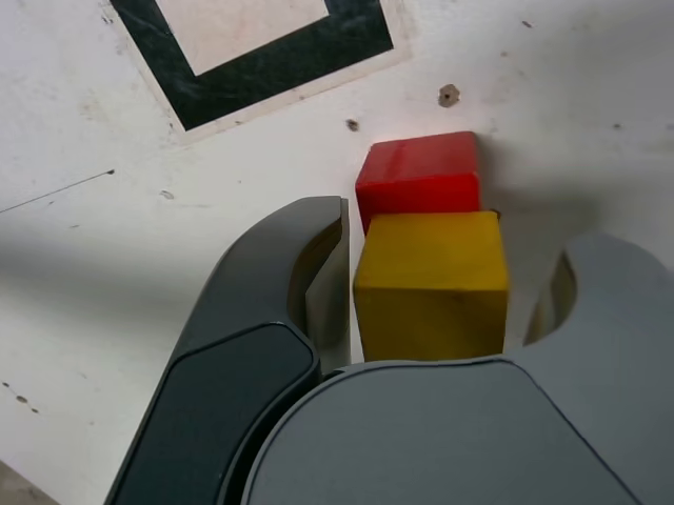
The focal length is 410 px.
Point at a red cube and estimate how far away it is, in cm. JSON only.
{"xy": [427, 174], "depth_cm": 13.4}
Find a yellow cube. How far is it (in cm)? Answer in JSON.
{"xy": [415, 318], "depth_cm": 11.1}
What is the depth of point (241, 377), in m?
0.067
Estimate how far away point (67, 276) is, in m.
0.260
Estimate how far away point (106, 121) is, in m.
0.190
